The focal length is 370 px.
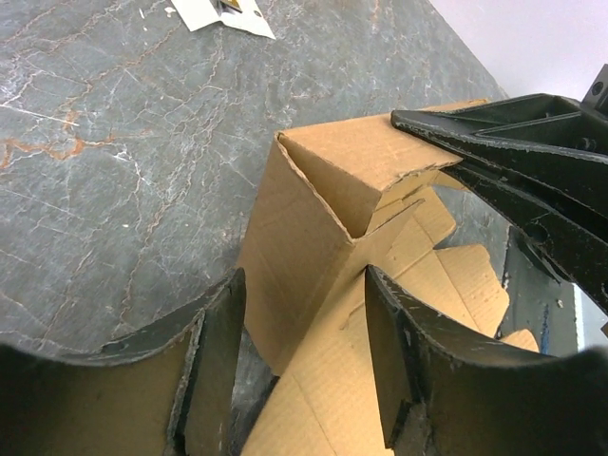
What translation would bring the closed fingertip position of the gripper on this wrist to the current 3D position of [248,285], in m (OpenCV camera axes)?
(-0.025, 0.006, 0.018)

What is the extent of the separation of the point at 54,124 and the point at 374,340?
175 millimetres

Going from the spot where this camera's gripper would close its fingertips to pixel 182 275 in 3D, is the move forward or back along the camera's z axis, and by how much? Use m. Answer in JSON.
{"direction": "forward", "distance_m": 0.031}

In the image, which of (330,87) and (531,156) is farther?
(330,87)

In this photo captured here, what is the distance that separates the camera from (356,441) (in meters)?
0.192

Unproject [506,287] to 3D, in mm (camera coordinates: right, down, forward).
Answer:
(188, 56, 353)

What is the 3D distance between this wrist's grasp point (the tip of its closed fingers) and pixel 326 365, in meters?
0.075

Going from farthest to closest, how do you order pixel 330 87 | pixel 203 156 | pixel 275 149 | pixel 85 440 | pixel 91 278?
1. pixel 330 87
2. pixel 203 156
3. pixel 91 278
4. pixel 275 149
5. pixel 85 440

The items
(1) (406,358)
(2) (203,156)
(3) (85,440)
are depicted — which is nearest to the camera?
(3) (85,440)

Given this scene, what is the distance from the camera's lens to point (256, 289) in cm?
16.3

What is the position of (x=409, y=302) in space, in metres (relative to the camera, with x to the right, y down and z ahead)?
(0.028, 0.020, 0.103)

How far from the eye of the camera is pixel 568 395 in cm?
3.7

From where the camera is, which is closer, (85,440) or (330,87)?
(85,440)

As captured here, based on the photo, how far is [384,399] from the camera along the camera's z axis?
4.33 inches

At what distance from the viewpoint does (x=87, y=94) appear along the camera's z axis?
0.192 meters

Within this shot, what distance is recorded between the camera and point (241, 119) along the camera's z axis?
0.811 ft

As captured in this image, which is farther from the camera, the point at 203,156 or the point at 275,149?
the point at 203,156

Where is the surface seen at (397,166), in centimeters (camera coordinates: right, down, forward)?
(3.1, -2.2, 13.2)

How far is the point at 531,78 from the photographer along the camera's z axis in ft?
2.085

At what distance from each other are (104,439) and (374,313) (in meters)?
0.088

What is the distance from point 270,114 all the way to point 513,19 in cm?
54.5

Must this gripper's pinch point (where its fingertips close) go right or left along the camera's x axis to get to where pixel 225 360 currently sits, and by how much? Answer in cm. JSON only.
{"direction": "left", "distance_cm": 2.3}

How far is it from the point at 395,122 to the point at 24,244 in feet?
0.542

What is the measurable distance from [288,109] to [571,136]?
18.2 cm

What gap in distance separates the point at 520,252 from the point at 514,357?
1.277 ft

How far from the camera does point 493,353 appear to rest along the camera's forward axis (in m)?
0.066

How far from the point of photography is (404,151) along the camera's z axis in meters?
0.147
